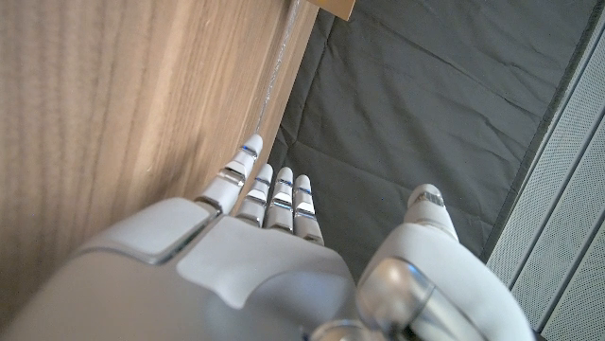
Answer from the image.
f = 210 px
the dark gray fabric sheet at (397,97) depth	657 mm
